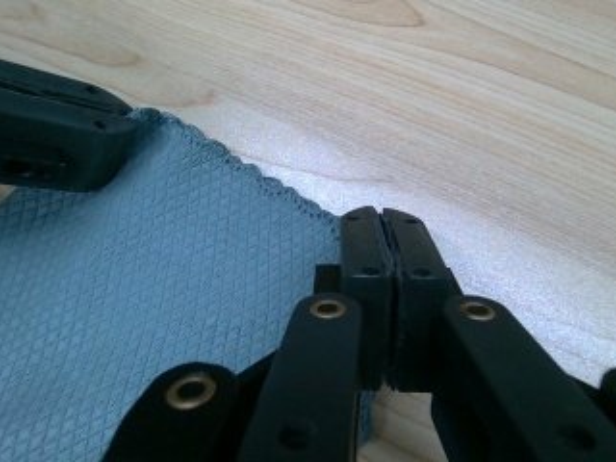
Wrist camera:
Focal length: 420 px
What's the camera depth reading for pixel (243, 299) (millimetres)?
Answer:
110
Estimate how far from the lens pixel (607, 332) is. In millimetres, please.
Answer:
100
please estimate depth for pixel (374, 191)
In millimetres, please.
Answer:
122
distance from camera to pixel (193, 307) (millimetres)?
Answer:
113
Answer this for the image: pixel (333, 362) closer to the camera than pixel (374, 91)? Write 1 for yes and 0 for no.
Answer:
1
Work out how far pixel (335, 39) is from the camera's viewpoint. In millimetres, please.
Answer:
145
